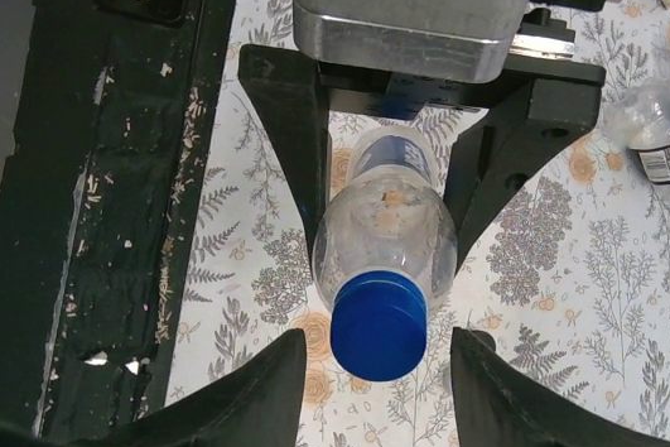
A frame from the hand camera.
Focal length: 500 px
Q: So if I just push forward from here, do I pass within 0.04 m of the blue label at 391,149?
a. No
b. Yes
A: b.
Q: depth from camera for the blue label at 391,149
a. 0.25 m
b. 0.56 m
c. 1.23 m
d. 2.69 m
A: a.
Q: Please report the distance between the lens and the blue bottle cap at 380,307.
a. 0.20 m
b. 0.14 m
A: b.
